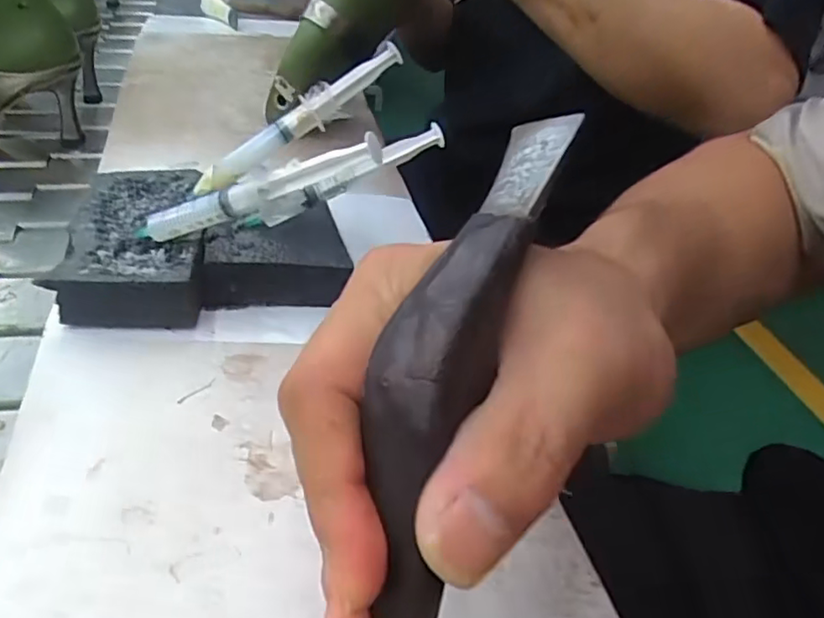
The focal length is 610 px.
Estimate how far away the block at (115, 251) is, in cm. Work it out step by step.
Edge pixels: (35, 283), (201, 284)
Actual size: about 10.4 cm
Apparent size = sqrt((201 - 35)^2 + (284 - 283)^2) = 166 px
Distance = focal length * actual size / apparent size = 610 * 10.4 / 166 = 38.2 cm
